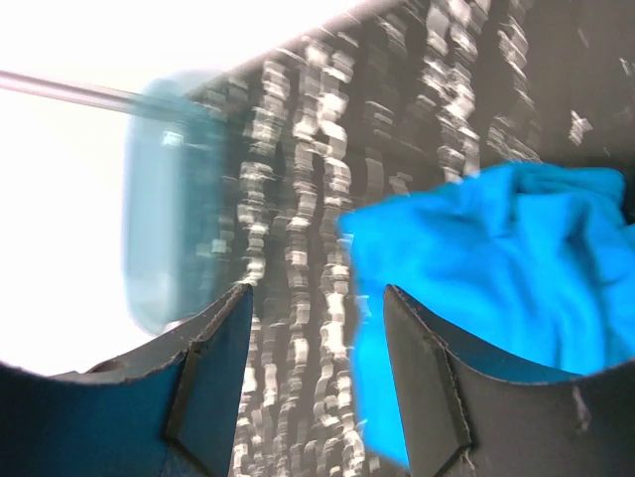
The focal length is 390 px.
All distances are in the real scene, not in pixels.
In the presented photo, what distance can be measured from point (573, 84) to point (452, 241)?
11.9cm

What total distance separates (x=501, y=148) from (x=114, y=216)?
0.62 metres

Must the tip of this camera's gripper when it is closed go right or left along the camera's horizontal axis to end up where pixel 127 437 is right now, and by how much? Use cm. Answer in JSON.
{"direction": "left", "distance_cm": 2.7}

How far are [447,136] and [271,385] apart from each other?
35.1cm

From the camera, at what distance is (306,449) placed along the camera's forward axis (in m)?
0.43

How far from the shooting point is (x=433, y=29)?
1.005ft

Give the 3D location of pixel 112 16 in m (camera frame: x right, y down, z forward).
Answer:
(-0.212, -0.229, 0.389)

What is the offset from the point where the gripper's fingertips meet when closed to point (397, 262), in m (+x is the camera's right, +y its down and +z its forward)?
(0.053, -0.006, 0.116)

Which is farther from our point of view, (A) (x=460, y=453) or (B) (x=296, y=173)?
(B) (x=296, y=173)

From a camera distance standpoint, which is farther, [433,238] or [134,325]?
[134,325]

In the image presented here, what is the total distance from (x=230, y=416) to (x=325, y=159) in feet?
1.06

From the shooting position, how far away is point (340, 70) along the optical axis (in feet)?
1.27

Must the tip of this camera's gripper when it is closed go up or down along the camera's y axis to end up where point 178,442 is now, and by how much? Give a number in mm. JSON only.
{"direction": "down", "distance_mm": 18}

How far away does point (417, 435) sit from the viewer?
0.10 meters

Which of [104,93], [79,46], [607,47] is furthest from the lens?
[104,93]

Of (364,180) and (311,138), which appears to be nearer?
(364,180)

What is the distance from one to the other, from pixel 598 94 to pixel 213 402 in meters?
0.26

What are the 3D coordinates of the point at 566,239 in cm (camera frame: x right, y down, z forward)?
(12.4, -0.1, 19.6)

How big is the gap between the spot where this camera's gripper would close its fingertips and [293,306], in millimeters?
301

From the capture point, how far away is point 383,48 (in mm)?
345

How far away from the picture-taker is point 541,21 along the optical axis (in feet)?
0.81

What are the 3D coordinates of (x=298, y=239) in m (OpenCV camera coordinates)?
(-0.026, -0.003, 0.438)

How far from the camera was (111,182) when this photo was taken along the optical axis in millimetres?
654

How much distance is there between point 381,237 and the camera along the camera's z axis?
0.27 m

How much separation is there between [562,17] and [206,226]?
509 mm

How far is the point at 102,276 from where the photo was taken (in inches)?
25.87

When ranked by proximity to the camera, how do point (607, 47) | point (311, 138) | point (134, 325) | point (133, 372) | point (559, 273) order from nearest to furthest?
1. point (133, 372)
2. point (559, 273)
3. point (607, 47)
4. point (311, 138)
5. point (134, 325)
